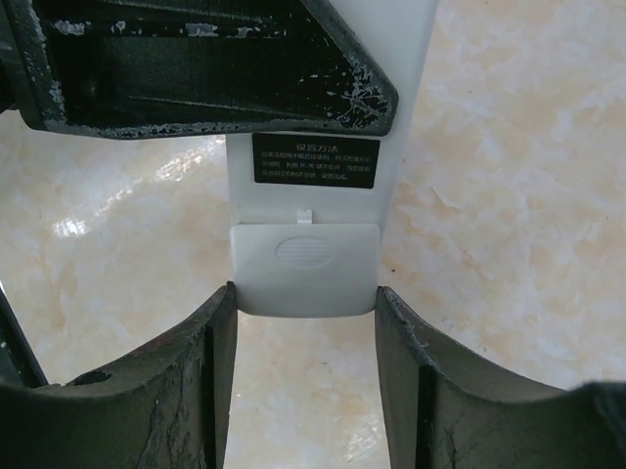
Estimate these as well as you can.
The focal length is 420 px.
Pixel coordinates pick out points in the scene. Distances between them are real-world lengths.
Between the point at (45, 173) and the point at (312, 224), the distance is 26.9 cm.
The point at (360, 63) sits 10.0 cm from the camera.
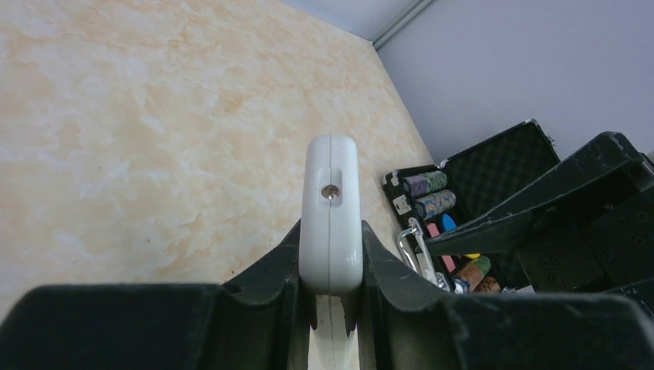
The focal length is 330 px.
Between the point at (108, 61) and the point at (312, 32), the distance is 43.1 cm.
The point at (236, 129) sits 40.2 cm from the camera.
